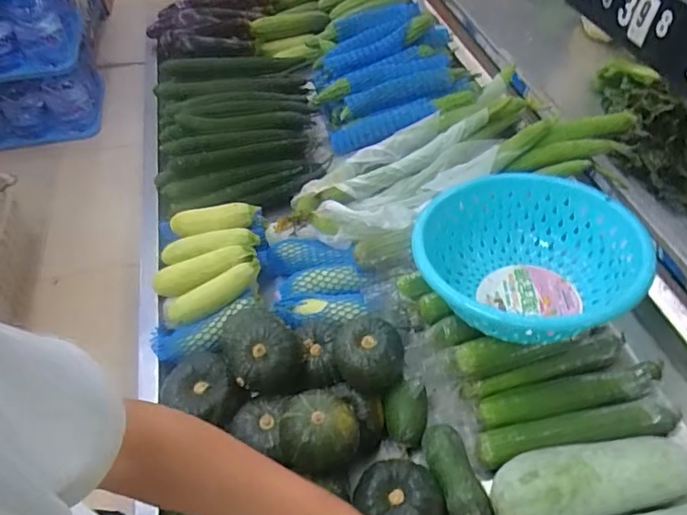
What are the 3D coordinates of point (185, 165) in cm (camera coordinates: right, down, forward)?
(-33.7, -19.6, 111.3)

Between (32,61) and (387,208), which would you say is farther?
(32,61)

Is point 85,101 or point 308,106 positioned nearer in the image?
point 308,106

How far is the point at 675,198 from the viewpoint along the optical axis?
111.4cm

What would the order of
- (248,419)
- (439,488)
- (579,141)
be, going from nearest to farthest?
(439,488), (248,419), (579,141)

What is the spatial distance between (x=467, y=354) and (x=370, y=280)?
0.770 ft

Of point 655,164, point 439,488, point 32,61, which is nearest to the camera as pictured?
point 439,488

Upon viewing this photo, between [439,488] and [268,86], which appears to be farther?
[268,86]

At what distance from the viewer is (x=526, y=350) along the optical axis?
2.529 feet

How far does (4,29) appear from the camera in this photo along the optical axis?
198.3cm

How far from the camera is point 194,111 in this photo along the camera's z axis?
1.16 meters

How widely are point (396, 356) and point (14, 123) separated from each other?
91.39 inches

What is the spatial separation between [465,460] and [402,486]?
0.10 meters

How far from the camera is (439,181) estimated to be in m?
1.05

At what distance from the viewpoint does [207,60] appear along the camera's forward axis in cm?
123.5

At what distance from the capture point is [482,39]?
1.49 m

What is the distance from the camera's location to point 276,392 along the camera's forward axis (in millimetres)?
780

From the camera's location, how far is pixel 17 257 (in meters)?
1.92

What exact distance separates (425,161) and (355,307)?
38.1cm

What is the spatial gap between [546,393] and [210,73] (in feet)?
3.23

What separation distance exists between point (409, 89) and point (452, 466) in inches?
32.36

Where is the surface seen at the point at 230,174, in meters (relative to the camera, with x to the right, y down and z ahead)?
(-0.242, -0.178, 1.120)

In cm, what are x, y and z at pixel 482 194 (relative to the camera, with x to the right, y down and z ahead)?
(23.3, -10.7, 89.4)
